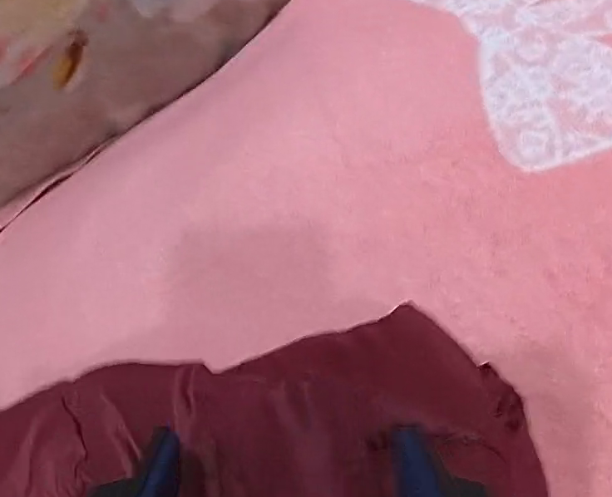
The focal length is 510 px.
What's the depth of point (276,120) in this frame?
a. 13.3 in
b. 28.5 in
a. 13.3 in
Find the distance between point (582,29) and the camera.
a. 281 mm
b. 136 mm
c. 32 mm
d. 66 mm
a. 281 mm
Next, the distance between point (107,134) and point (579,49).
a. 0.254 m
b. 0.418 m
b. 0.418 m
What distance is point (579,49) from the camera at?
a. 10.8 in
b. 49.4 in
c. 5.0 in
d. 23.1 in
a. 10.8 in
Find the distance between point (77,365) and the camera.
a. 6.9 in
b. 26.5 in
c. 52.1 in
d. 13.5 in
d. 13.5 in
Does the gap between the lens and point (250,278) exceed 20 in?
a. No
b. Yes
a. No
